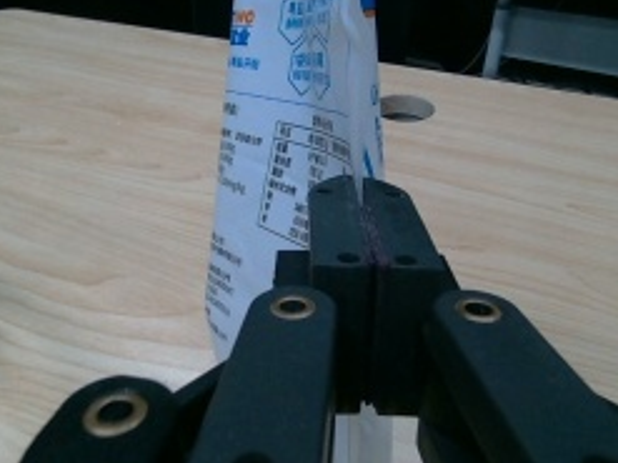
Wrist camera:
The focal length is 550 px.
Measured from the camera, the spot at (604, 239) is 11.6 inches away.
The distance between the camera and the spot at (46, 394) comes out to 8.8 inches.
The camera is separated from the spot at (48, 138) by 15.6 inches.
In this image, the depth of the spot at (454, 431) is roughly 2.8 inches.
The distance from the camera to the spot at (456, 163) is 14.0 inches.
